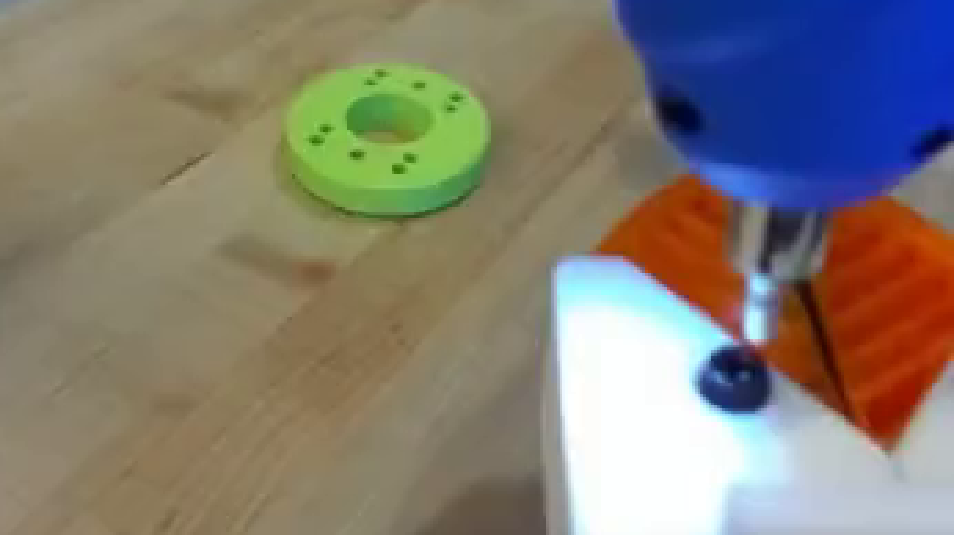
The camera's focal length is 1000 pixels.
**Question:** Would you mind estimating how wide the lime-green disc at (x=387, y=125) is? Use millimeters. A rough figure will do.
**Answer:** 86 millimeters

